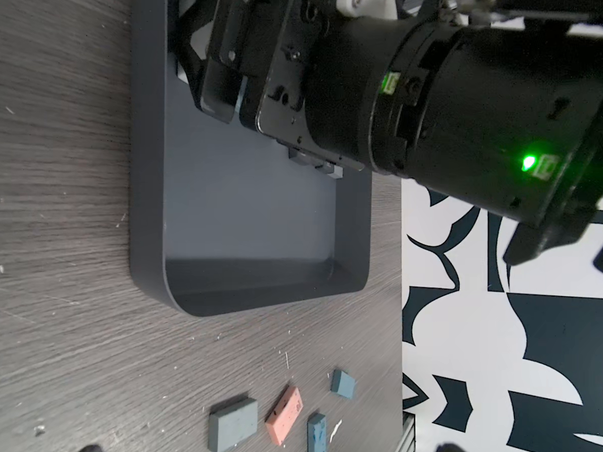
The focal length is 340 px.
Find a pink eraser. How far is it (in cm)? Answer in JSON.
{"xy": [283, 417], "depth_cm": 30.8}
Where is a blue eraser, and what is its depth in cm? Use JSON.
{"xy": [317, 442], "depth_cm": 36.4}
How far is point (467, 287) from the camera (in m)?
0.630
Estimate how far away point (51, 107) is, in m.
0.156
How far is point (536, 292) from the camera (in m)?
0.571
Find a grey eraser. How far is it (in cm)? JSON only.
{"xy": [232, 423], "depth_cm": 25.2}
